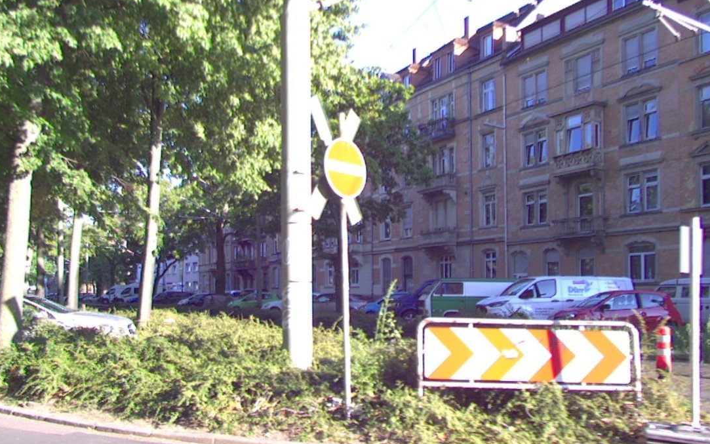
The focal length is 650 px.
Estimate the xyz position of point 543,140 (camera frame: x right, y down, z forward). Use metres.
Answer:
(12.47, -5.21, 44.81)

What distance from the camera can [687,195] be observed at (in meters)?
32.6

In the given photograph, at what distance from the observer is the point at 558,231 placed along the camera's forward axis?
37.8 metres

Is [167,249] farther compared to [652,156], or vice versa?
[167,249]

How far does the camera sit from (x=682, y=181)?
108ft

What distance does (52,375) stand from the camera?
26.8 ft

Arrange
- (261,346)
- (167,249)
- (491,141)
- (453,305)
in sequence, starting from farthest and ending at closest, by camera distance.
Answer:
1. (167,249)
2. (491,141)
3. (453,305)
4. (261,346)

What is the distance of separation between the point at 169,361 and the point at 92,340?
174 centimetres

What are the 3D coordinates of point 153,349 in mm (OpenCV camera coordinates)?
(-2826, 1746, 8928)

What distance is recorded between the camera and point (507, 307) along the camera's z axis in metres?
20.4

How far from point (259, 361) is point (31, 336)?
4.43 meters

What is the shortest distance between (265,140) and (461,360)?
6.23 m

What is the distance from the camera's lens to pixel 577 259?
1489 inches

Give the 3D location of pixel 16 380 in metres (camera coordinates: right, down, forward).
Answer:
(-4.71, 2.14, 8.71)

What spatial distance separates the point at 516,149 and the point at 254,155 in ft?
109

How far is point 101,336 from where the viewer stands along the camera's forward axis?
9.61m

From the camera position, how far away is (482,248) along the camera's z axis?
44.5 m

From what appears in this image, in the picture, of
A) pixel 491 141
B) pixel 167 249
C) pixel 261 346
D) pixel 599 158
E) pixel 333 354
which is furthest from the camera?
pixel 167 249

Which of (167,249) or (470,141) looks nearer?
(470,141)

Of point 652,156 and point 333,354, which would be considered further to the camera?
point 652,156

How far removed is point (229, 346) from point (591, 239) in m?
31.9

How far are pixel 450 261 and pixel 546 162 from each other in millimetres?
10014

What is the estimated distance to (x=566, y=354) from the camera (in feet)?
21.4
